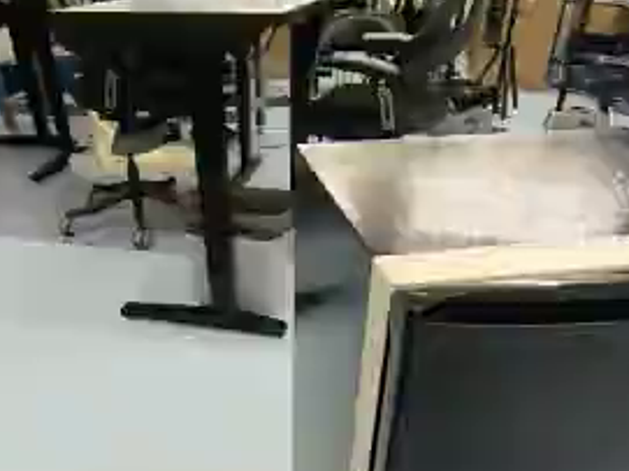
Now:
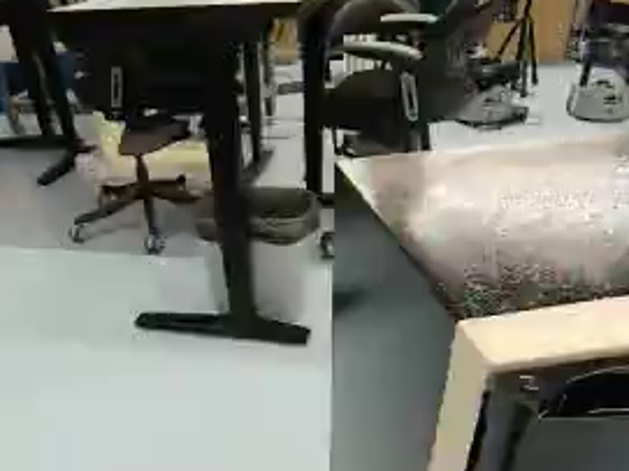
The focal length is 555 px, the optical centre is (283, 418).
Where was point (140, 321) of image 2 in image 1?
[126, 310]
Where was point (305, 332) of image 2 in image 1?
[282, 325]
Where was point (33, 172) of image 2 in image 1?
[26, 169]
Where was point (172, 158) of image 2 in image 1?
[163, 160]
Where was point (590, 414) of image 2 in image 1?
[466, 323]
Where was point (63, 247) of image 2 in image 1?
[54, 239]
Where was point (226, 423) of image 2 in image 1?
[203, 404]
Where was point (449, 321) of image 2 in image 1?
[368, 260]
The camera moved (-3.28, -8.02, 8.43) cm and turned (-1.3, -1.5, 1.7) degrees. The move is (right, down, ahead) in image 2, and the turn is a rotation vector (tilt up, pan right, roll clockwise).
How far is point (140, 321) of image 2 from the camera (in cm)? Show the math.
In image 1: (126, 310)
Lens distortion: small
Corrected for the turn = (126, 310) rotated by (1.3, 1.5, -1.7) degrees = (138, 302)
Disparity in y = 302 − 321 = -19 px
Pixels from centre = 302 − 418 = -116 px
Depth = (focal length × move down − pixels from centre × move ahead) / disparity = (555 × (-8.02) − (-116) × 8.43) / (-19) = (-4451.1 − (-977.88)) / (-19) = -3473.22 / (-19) = 182.8 cm
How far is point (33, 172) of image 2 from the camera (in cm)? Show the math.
In image 1: (26, 169)
Lens distortion: small
Corrected for the turn = (26, 169) rotated by (1.3, 1.5, -1.7) degrees = (33, 164)
Disparity in y = 164 − 172 = -8 px, too small to triangulate
Depth ≈ 312.5 cm
